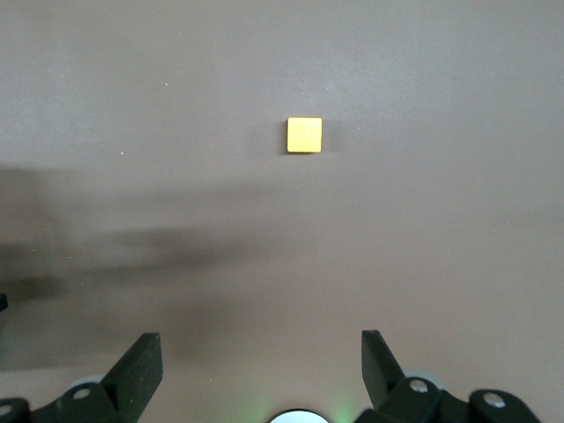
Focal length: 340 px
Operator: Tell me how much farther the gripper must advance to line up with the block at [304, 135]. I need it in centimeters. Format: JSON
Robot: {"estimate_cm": 36.5}
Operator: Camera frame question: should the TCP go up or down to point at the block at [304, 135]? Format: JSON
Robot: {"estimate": "up"}
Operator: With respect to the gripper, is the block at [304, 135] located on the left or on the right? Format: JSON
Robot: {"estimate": "right"}
